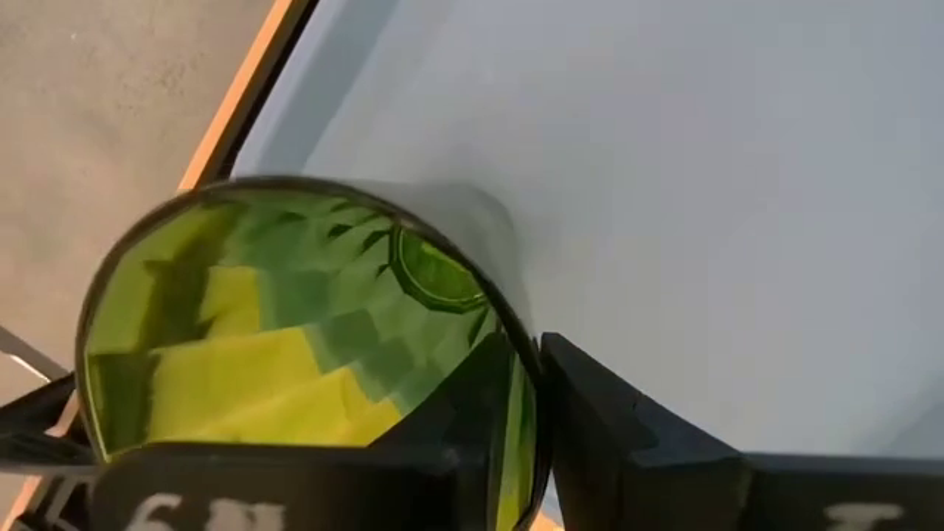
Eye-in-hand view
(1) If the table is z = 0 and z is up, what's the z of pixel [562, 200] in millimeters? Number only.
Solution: 0
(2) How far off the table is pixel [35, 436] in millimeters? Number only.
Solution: 20
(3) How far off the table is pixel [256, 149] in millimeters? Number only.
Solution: 16
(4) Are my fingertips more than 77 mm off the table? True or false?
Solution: True
